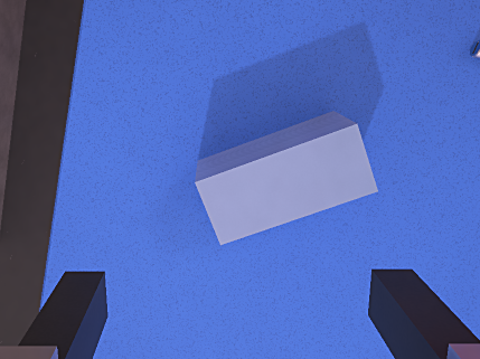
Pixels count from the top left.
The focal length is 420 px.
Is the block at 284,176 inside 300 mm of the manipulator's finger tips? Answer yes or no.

yes

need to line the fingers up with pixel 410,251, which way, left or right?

right

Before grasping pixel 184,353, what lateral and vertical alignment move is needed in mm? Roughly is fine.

left 27 mm, down 162 mm

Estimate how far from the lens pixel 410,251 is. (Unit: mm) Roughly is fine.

316 mm

